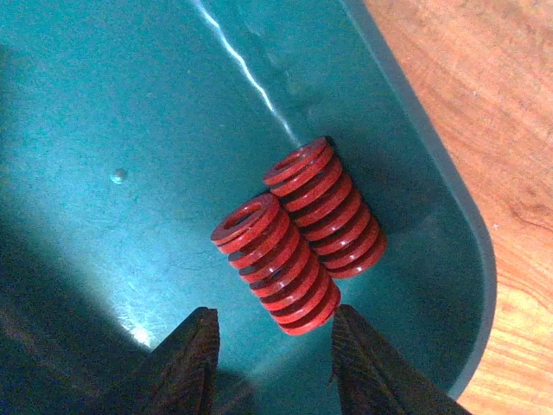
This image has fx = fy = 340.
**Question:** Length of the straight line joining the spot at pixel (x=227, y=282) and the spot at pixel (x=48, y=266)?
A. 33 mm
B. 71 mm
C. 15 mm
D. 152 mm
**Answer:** B

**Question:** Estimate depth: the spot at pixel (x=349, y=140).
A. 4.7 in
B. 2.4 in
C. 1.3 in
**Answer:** A

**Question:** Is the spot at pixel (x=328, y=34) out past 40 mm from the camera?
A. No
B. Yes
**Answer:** B

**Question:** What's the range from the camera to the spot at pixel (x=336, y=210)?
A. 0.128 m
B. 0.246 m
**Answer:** A

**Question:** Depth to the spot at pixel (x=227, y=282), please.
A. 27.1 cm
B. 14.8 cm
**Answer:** B

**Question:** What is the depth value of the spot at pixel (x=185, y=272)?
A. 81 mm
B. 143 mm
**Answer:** B

